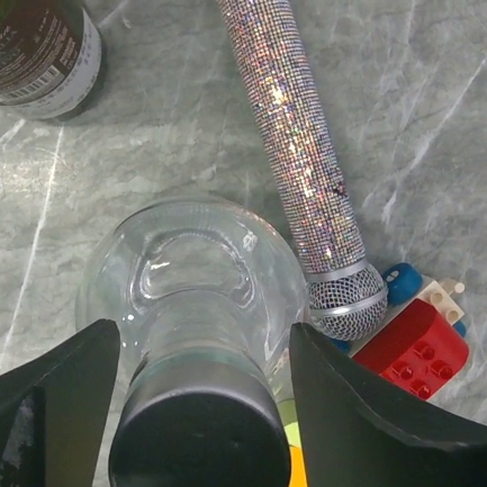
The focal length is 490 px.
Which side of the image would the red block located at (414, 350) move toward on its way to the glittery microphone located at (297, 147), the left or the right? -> Left
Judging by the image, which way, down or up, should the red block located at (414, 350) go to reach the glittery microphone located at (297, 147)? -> Up
